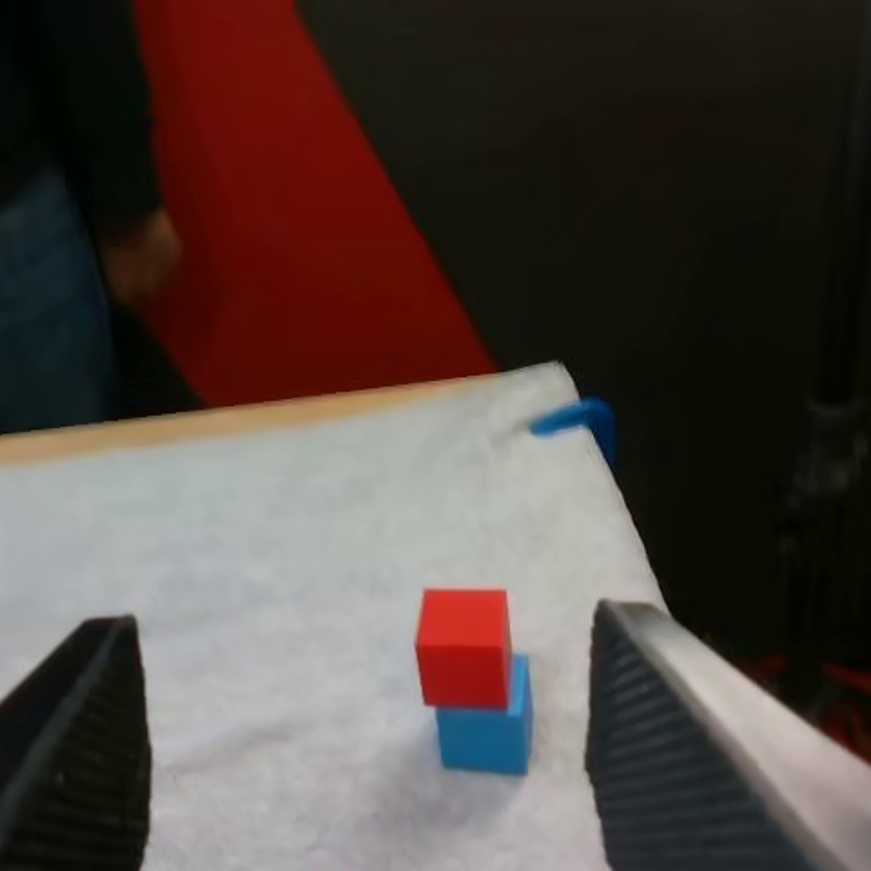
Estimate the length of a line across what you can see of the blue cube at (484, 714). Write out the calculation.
Real span ~ 4.4 cm
Edges: (436, 714), (532, 714)
Apparent span = 532 - 436 = 96 px
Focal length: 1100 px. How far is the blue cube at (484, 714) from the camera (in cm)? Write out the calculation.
Distance = focal length * real span / apparent span = 1100 * 4.4 / 96 = 50.4 cm
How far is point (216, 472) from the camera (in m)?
0.760
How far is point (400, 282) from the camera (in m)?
1.088
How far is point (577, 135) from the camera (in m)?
1.006
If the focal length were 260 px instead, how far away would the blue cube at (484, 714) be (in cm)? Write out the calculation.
Distance = focal length * real span / apparent span = 260 * 4.4 / 96 = 11.9 cm
